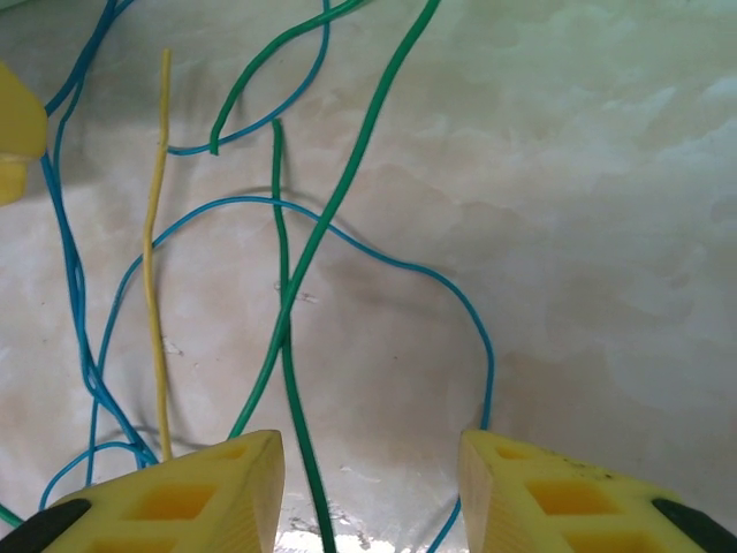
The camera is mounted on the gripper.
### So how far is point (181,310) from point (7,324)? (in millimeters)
82

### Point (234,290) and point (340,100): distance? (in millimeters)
78

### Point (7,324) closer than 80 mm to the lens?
no

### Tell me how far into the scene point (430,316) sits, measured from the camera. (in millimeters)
146

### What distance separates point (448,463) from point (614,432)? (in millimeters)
49

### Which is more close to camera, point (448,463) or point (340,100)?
point (448,463)

